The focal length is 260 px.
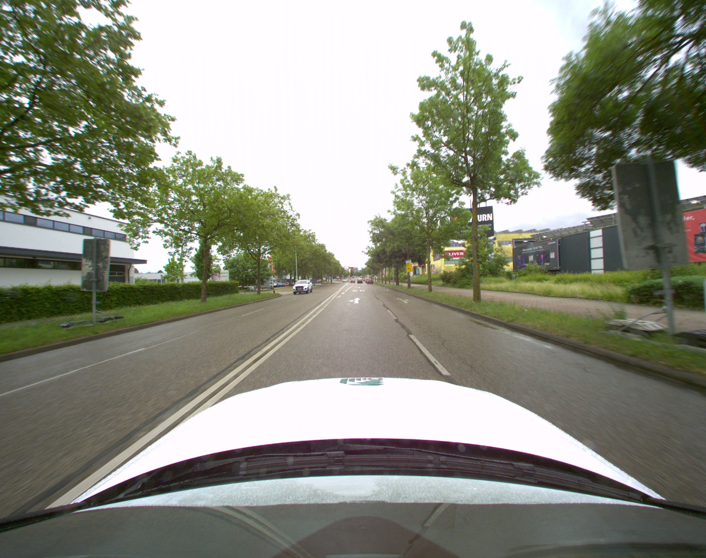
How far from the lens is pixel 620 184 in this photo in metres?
5.09

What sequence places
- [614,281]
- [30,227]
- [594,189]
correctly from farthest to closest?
1. [30,227]
2. [614,281]
3. [594,189]

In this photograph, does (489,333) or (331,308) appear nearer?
(489,333)

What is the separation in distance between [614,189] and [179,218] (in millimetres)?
20237

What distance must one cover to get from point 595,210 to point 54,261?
4111 cm

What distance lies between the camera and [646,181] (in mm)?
5080

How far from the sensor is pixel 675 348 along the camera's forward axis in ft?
14.7

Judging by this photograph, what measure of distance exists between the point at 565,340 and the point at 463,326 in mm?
2730

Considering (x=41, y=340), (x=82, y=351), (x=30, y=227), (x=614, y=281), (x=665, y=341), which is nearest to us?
(x=665, y=341)

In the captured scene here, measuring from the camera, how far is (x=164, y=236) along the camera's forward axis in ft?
53.6

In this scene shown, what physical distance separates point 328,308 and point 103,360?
941 cm

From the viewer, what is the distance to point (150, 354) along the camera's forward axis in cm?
610

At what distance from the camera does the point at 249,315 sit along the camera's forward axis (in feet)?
42.5

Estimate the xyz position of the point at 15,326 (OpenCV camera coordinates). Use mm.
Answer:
(-12393, 1759, 9562)

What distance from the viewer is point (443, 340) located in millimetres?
6553

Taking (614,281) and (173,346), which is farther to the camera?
(614,281)

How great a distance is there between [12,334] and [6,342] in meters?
0.83

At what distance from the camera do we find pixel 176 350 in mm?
6268

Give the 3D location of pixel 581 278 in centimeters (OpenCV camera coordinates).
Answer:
(1418, 4, 1672)

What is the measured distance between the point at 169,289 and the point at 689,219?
1462 inches

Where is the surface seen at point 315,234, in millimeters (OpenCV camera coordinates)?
(-9001, -8932, 55248)

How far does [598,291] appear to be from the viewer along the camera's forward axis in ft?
42.0

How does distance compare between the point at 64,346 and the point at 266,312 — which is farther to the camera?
the point at 266,312
